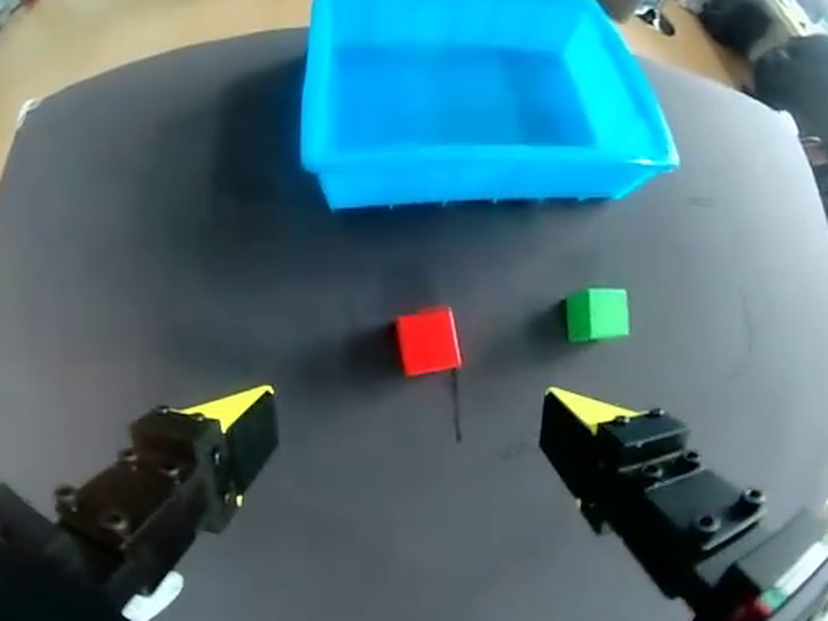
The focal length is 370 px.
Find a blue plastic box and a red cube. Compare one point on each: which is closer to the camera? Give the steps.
Blue plastic box: pixel (478, 186), depth ≈ 21.7 cm
Red cube: pixel (428, 339), depth ≈ 18.6 cm
Comparison: 18.6 < 21.7
Closer: red cube
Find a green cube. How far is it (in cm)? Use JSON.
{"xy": [595, 314], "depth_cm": 19.8}
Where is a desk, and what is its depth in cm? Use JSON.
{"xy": [130, 251], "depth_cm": 21.0}
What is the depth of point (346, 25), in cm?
24.3
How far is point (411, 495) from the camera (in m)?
0.19
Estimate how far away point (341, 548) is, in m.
0.17
